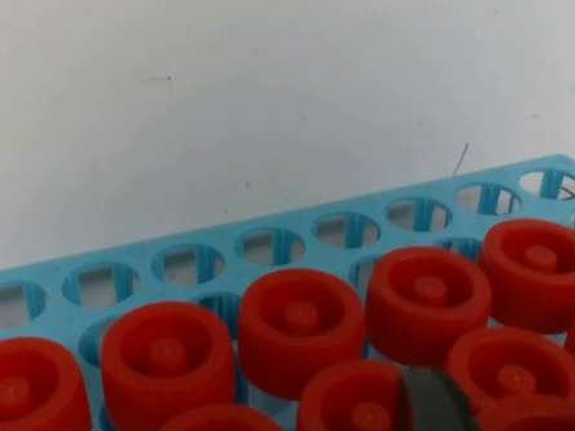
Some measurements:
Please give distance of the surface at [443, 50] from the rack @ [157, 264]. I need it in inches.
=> Around 6.4 inches
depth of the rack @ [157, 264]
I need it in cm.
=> Around 29.5 centimeters
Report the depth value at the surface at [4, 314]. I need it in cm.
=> Around 29.3 centimeters
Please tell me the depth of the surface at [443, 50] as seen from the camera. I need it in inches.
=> Around 14.1 inches
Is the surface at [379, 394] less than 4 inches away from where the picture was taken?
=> No
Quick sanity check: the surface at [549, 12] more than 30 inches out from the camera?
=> No
